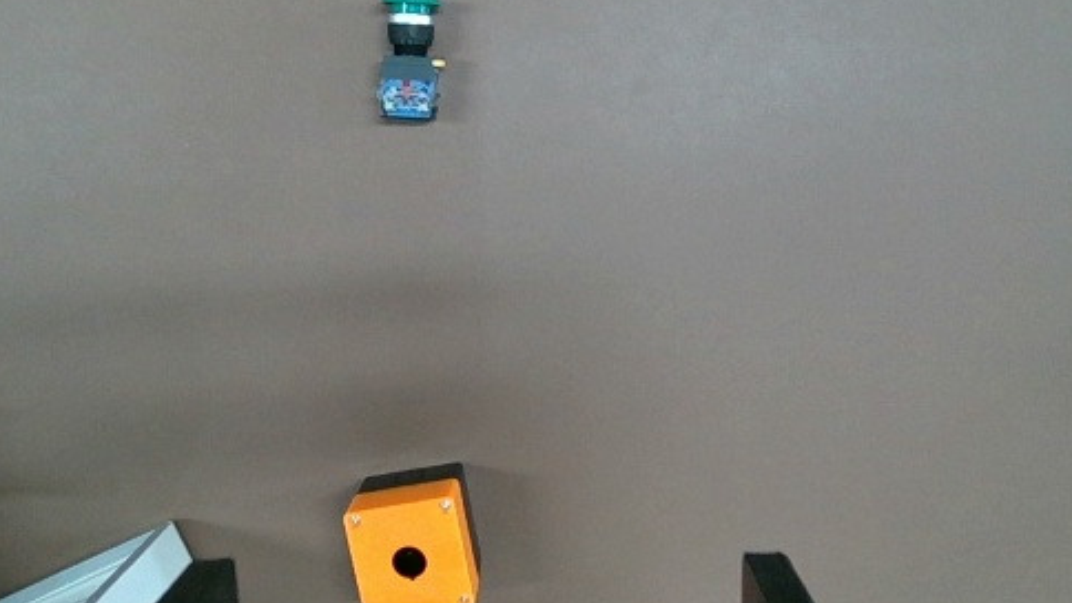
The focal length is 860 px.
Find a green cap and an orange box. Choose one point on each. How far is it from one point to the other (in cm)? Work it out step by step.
Green cap: pixel (402, 1), depth ≈ 53.8 cm
Orange box: pixel (413, 544), depth ≈ 54.7 cm
Difference across the image ≈ 34.4 cm
Depth difference = 54.7 − 53.8 = 0.9 cm
Total distance = √(difference across the image² + depth difference²) = √(34.4² + 0.9²) = 34.4 cm
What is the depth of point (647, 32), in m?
0.566
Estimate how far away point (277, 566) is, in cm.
61.5
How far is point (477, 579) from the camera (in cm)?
57.4
